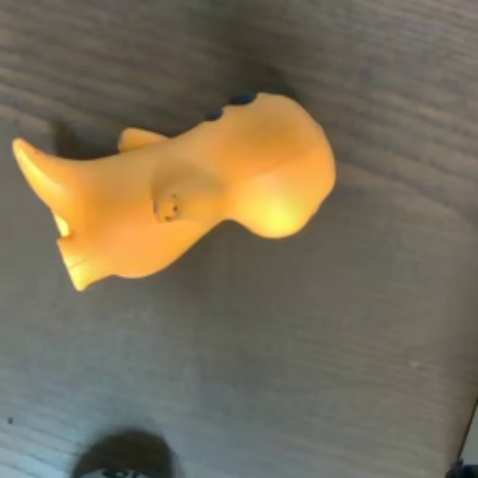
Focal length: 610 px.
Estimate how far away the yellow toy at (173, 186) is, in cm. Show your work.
Real size ≈ 13.0 cm
Edges: (52, 214), (331, 151)
Size in pixels = √((331 - 52)² + (214 - 151)²) = 286 px
Distance from the camera = focal length · real size / size in pixels = 610 · 13.0 / 286 = 27.7 cm
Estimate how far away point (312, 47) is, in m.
0.341
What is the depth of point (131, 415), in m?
0.315
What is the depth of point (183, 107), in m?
0.335
